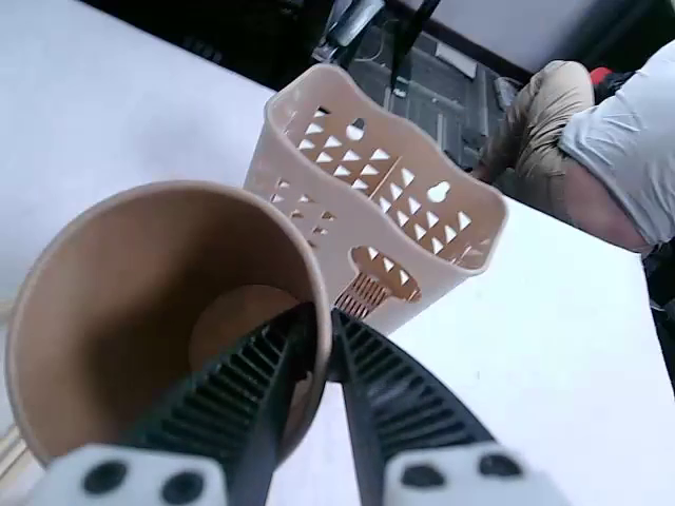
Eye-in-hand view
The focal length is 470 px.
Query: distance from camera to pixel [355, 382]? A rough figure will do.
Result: Approx. 0.10 meters.
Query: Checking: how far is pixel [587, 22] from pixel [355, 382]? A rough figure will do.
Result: Approx. 2.35 meters.
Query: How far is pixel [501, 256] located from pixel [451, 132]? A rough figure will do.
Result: Approx. 1.49 meters.
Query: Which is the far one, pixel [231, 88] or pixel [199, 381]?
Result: Pixel [231, 88].
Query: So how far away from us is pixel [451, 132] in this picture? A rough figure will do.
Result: Approx. 1.89 meters.
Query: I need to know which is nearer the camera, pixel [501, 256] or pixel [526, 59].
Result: Pixel [501, 256].
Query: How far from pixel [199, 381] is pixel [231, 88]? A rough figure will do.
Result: Approx. 0.42 meters.
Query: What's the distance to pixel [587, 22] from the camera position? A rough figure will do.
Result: Approx. 1.99 meters.
